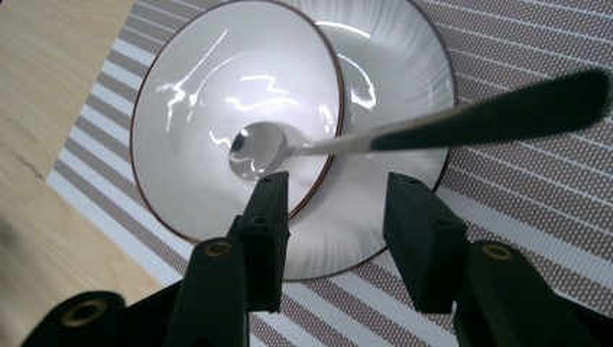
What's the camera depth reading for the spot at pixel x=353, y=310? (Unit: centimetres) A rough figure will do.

18 cm

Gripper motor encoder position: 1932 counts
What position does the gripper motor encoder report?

The gripper motor encoder reports 1932 counts.

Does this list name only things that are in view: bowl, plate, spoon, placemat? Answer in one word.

Yes

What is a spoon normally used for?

It is used for scooping, stirring and eating food.

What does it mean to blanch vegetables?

Boil them briefly, then cool them quickly.

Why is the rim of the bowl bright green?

The rim of the bowl isn't green; it is dark brown.

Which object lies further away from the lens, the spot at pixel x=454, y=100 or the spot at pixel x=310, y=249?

the spot at pixel x=310, y=249

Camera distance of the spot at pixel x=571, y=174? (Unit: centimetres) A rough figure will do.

16 cm

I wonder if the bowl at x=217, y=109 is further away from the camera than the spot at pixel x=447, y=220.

yes

